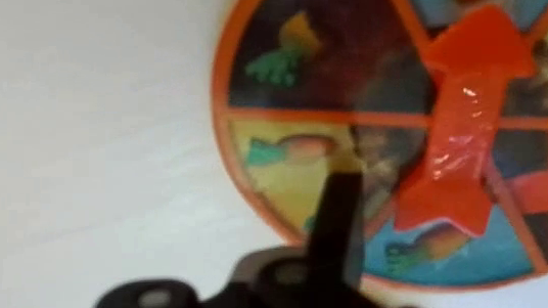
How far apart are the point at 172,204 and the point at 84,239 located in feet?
0.07

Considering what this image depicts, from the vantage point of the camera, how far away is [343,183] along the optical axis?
149mm

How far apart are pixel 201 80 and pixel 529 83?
6.3 centimetres

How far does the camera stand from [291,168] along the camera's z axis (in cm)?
15.5

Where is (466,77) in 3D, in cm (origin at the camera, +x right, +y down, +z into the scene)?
(3.7, -1.5, 14.0)

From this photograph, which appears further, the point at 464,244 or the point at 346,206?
the point at 464,244

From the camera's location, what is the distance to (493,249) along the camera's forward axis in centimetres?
16.4

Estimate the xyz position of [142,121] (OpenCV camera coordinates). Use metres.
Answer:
(-0.025, -0.006, 0.153)

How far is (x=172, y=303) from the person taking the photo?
0.366 feet

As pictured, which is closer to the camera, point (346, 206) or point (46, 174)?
point (346, 206)

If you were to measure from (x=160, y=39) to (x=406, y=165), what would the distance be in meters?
0.05

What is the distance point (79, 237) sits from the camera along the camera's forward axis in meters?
0.17

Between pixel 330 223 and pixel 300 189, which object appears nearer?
pixel 330 223

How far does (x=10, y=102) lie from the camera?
0.15 meters

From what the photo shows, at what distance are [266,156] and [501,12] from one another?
5.5 cm

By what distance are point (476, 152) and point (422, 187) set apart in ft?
0.04

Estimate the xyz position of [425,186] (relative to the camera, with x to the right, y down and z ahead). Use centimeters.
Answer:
(3.2, 0.7, 15.5)

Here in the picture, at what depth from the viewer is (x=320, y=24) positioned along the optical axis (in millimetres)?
136

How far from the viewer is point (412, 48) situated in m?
0.14

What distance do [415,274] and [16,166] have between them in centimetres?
8.6

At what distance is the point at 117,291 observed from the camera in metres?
0.12
